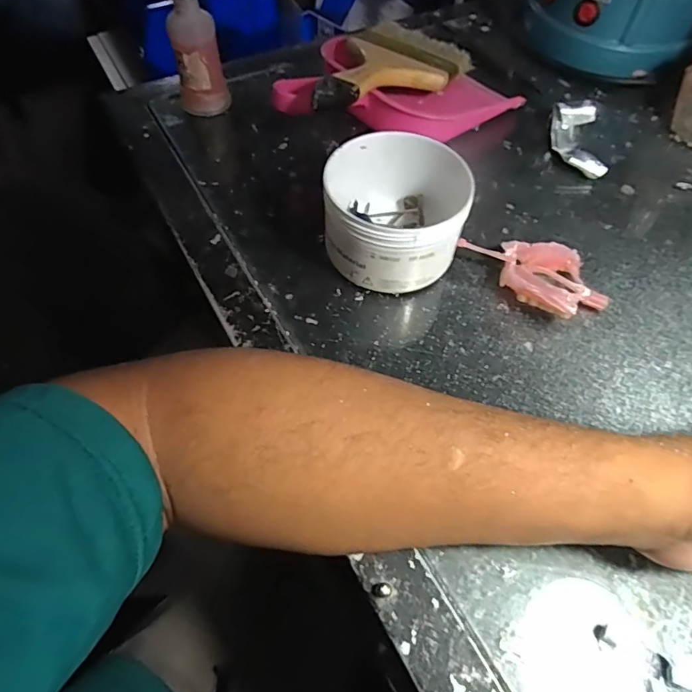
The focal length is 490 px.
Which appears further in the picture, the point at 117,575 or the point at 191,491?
the point at 191,491

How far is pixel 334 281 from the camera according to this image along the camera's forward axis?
334mm

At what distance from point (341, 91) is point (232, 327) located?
0.18 meters

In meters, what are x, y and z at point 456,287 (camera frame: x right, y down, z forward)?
(0.075, -0.040, 0.335)

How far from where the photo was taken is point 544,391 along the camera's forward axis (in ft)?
0.96

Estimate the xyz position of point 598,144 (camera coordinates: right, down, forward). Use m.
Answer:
(0.220, -0.176, 0.427)

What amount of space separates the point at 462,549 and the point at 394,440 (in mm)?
83

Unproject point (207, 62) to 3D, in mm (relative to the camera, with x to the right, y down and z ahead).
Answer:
(-114, -232, 399)

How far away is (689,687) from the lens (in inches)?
8.47

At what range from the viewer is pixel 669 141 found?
0.44 m

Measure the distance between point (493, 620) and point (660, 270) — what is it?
0.27 meters

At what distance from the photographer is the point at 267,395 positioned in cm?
20.9

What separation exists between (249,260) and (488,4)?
0.45m

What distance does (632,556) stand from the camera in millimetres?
246

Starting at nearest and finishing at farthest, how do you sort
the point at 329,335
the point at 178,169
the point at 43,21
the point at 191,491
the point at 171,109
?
1. the point at 191,491
2. the point at 329,335
3. the point at 178,169
4. the point at 171,109
5. the point at 43,21

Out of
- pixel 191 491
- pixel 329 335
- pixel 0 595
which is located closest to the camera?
pixel 0 595

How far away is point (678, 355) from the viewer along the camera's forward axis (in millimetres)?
311

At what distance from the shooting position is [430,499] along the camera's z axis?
8.01 inches

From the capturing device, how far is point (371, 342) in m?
0.31

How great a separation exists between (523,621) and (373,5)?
0.87 m

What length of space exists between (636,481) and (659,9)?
0.45 metres

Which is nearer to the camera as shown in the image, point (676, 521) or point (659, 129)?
point (676, 521)

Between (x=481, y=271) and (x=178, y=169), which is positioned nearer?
(x=481, y=271)
